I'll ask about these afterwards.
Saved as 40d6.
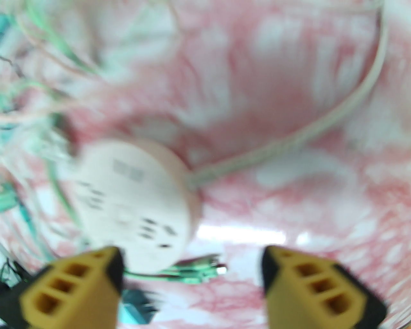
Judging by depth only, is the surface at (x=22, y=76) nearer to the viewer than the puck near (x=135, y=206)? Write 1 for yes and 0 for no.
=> 0
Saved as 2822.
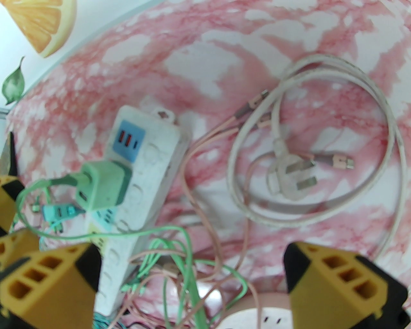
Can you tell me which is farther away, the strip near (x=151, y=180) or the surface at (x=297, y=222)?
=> The strip near (x=151, y=180)
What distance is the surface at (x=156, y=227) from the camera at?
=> Approx. 0.217 m
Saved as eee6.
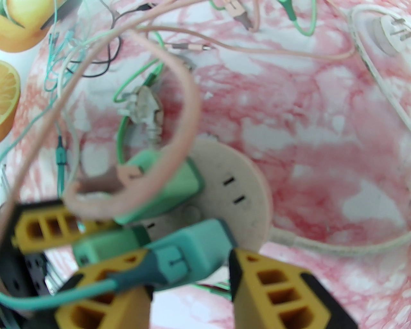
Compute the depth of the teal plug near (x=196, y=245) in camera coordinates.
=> Approx. 0.084 m
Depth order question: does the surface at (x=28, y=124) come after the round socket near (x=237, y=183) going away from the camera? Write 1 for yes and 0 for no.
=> 1
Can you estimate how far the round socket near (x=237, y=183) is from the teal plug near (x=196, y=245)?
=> Approx. 0.050 m
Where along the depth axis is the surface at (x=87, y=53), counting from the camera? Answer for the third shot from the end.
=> Approx. 0.165 m
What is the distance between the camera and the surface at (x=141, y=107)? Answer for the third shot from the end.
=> Approx. 0.154 m
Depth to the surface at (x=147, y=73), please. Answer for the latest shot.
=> Approx. 0.202 m
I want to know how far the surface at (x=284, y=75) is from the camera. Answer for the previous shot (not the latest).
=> Approx. 0.173 m
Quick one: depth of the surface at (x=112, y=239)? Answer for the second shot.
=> Approx. 0.207 m
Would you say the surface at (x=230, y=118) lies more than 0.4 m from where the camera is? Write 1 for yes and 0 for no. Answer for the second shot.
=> 0
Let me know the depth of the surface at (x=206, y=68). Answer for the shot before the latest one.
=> Approx. 0.204 m
